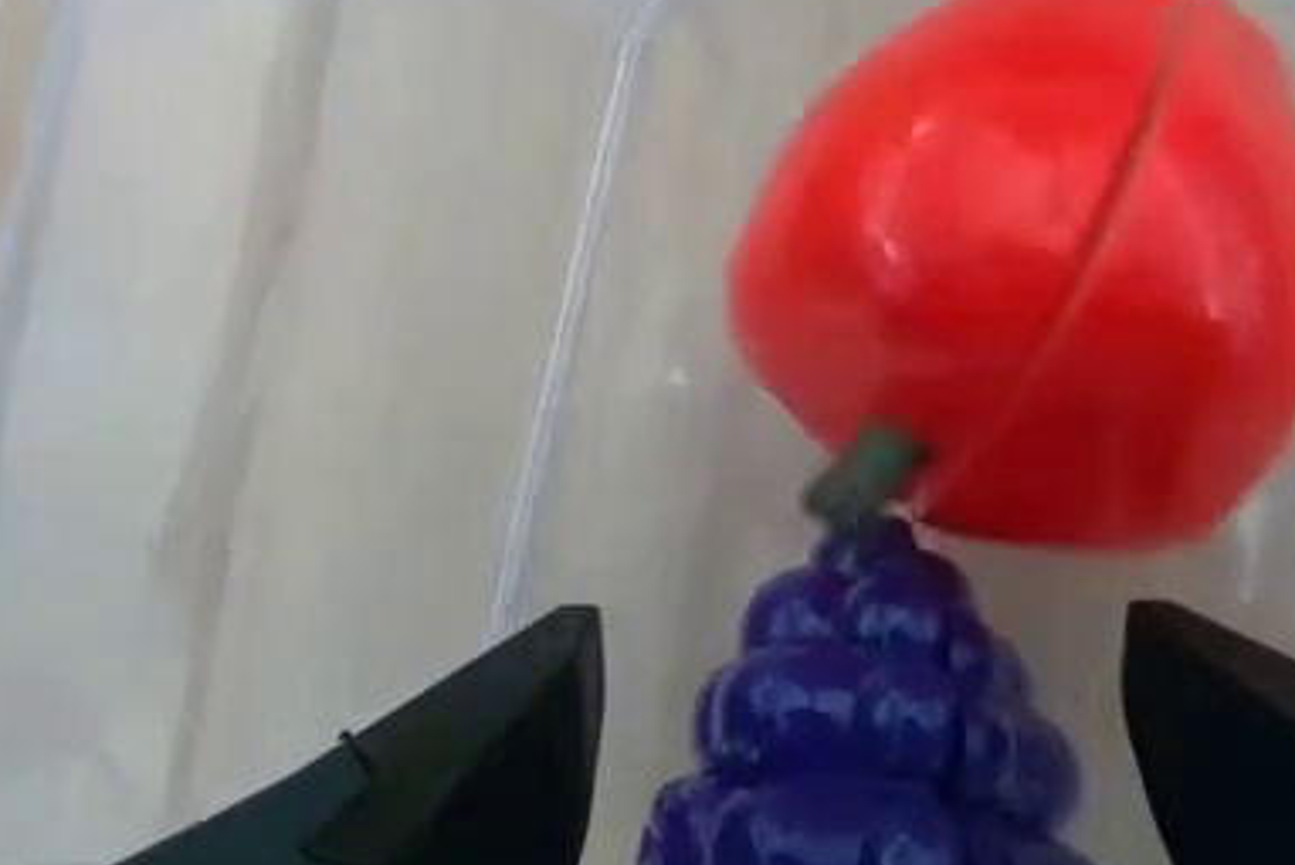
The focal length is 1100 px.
- Would the centre of the photo get closer to the red fruit at <1032, 273> if the red fruit at <1032, 273> were nudged slightly rightward?
- no
- To set a sponge in the opposite half of the image from the red fruit at <1032, 273>, should the robot put it in the left or right half?
- left
